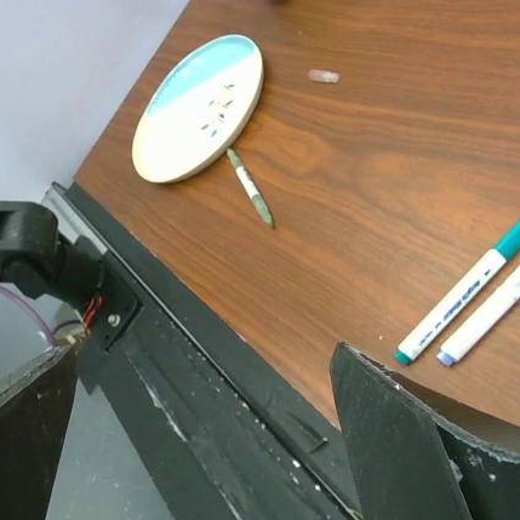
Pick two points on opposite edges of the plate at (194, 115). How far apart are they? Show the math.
Physical size: about 20.5 cm
Edges: (144, 178), (253, 42)
Size in the image = sqrt((253 - 144)^2 + (178 - 42)^2) = 174 px
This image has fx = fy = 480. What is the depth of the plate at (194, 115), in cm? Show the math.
Depth = focal length * physical size / size in the image = 480 * 20.5 / 174 = 56.6 cm
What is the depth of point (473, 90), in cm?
36.1
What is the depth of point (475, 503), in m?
0.068
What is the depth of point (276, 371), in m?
0.387
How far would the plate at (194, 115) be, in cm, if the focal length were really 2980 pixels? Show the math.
Depth = focal length * physical size / size in the image = 2980 * 20.5 / 174 = 351.1 cm
